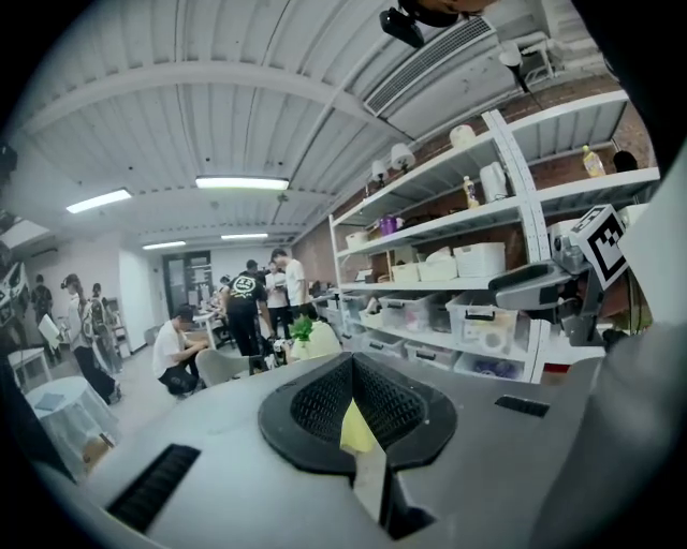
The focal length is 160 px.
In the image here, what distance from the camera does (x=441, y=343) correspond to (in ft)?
3.419

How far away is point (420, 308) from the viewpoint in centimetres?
121.5

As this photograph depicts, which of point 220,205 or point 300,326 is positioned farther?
point 220,205

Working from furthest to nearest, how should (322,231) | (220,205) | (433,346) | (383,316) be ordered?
(322,231) > (220,205) > (383,316) > (433,346)

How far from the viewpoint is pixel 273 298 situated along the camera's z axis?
8.796ft

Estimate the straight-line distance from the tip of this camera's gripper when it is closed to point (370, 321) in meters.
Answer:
1.530

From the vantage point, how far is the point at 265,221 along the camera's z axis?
169.96 inches

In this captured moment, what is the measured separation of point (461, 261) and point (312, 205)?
363.1 cm

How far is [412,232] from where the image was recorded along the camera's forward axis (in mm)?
1177

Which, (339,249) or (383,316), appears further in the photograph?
(339,249)

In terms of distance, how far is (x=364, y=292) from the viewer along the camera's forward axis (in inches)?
87.22

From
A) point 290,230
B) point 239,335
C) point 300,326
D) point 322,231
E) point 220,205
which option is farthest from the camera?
point 290,230

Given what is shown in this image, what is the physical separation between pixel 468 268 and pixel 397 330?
0.799 meters

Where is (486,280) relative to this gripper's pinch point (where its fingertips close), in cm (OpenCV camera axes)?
(81.5, -0.8, 68.4)

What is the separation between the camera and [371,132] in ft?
5.593

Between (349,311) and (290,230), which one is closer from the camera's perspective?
(349,311)

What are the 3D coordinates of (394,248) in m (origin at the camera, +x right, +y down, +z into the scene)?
(0.612, -0.328, 2.096)

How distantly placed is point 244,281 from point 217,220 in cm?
294.9

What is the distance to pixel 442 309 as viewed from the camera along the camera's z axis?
3.707 feet

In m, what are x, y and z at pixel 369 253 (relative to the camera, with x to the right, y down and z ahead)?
(0.325, -0.294, 2.442)

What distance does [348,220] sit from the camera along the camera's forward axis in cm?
211.0

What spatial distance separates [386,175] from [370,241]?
2.351 ft

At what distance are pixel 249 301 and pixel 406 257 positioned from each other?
1933 millimetres

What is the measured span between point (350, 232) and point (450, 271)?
226.5cm

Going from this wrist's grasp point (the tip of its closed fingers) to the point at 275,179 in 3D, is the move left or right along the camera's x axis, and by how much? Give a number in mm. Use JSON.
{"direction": "left", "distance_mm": 987}

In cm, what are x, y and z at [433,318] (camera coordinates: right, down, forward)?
(69.3, 38.0, 121.6)

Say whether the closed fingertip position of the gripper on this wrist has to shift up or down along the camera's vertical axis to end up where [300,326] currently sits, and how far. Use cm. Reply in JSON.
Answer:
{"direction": "down", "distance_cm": 23.3}
